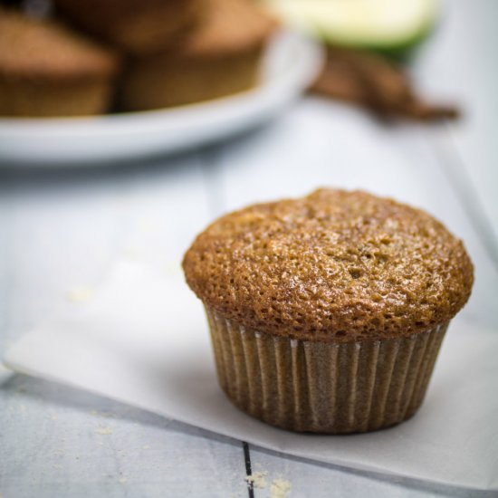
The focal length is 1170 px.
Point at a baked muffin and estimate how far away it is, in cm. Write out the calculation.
Position in the image: (327, 306)
Endpoints: (207, 311), (465, 301)
Apparent size = √((465 - 207)² + (311 - 301)²) = 258 px
Real size ≈ 7.0 cm
Distance from the camera = focal length · real size / apparent size = 1170 · 7.0 / 258 = 31.7 cm
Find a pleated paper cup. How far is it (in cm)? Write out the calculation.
Position in the image: (324, 377)
Endpoints: (217, 371), (427, 384)
Apparent size = √((427 - 217)² + (384 - 371)²) = 210 px
Real size ≈ 5.8 cm
Distance from the camera = focal length · real size / apparent size = 1170 · 5.8 / 210 = 32.3 cm
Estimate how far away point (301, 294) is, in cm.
30.9
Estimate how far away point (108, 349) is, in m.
0.350
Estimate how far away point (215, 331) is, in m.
0.331
